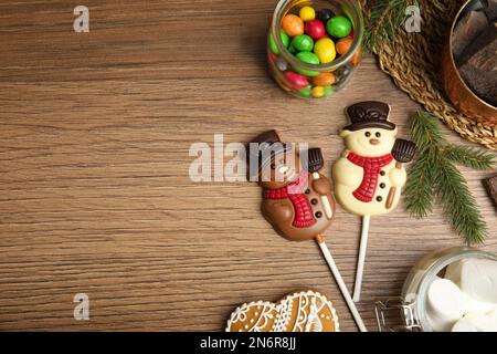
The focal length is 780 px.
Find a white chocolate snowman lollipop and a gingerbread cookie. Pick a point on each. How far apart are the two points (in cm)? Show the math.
White chocolate snowman lollipop: at (370, 169), depth ≈ 54.4 cm
Gingerbread cookie: at (286, 314), depth ≈ 53.2 cm
Difference in the image plane ≈ 11.5 cm
Depth difference = 54.4 − 53.2 = 1.2 cm
Straight-line distance = √(difference in the image plane² + depth difference²) = √(11.5² + 1.2²) = 11.6 cm
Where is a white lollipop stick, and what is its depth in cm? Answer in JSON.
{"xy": [340, 283], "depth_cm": 54.2}
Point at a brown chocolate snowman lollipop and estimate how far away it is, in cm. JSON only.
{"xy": [295, 197], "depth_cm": 54.3}
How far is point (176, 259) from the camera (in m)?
0.550
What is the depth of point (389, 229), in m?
0.554
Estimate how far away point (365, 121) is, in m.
0.551
